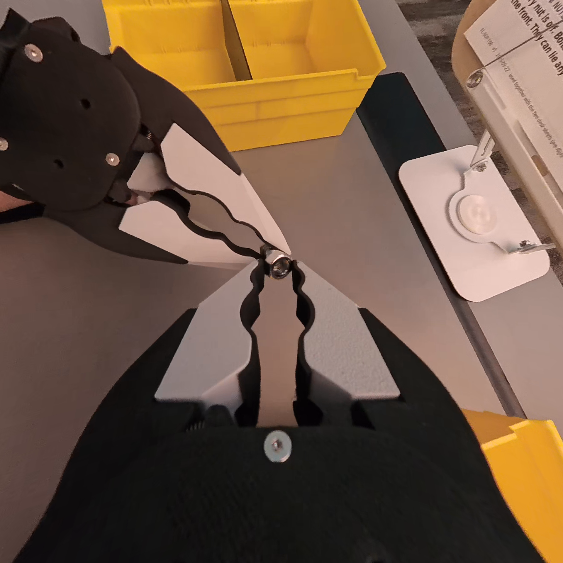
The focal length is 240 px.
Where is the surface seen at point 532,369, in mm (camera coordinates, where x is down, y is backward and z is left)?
(115, -308, -327)

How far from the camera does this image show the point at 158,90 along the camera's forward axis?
0.11 meters

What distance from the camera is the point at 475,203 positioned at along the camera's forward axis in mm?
344

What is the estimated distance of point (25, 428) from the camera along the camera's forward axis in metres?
0.23

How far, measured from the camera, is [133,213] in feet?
0.43

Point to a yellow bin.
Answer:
[275, 100]

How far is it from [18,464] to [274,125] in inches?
17.90

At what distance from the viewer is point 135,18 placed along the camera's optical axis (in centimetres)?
31.1

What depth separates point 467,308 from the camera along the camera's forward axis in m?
0.32

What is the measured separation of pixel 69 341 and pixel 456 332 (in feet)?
1.52

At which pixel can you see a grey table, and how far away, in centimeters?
(350, 213), 33.2 centimeters

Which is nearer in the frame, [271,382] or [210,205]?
[271,382]

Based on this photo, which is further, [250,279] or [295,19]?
[295,19]

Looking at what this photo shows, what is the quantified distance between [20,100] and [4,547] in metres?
0.36

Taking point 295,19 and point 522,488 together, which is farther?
point 295,19

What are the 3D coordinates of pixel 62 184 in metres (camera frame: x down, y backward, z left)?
(-0.047, -0.115, 0.106)

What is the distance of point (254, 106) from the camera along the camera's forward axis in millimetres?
266

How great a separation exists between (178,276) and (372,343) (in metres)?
0.26

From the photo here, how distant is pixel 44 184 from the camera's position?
11.3 centimetres
